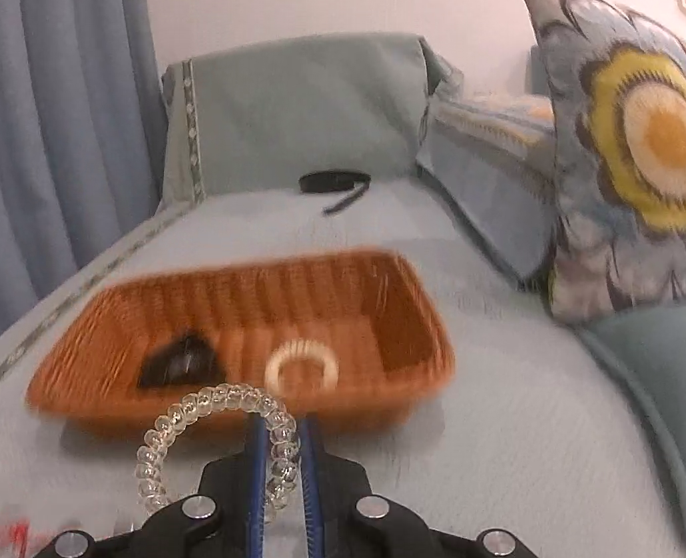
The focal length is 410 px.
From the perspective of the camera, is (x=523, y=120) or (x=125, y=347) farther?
(x=523, y=120)

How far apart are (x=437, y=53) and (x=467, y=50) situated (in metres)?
0.10

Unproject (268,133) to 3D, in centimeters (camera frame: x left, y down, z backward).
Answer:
(20.2, -41.9, -111.1)

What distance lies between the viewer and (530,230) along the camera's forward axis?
19.09 inches

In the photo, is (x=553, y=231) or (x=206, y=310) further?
(x=553, y=231)

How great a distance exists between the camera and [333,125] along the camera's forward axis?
1102 mm

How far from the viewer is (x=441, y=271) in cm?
52.4

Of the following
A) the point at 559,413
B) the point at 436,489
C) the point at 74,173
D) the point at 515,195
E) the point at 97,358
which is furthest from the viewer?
the point at 74,173

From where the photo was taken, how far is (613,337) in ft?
1.10

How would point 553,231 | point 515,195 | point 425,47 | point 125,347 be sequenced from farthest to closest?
point 425,47 > point 515,195 > point 553,231 > point 125,347

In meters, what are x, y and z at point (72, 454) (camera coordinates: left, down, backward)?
(0.204, 0.130, -0.242)

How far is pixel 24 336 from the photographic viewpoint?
0.43 meters

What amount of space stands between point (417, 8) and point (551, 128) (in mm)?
929

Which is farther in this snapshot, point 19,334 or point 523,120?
point 523,120

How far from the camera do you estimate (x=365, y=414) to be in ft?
0.78

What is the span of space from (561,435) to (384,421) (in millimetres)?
141

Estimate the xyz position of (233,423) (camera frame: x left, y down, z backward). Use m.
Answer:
(0.069, 0.092, -0.245)

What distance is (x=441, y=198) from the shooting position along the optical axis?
2.996ft

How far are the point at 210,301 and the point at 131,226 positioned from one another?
81.9 centimetres

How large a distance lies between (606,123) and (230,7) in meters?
1.25

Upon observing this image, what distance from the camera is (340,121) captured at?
1.10 metres

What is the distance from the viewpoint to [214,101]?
3.614ft

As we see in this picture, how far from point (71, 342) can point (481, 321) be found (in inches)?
15.14
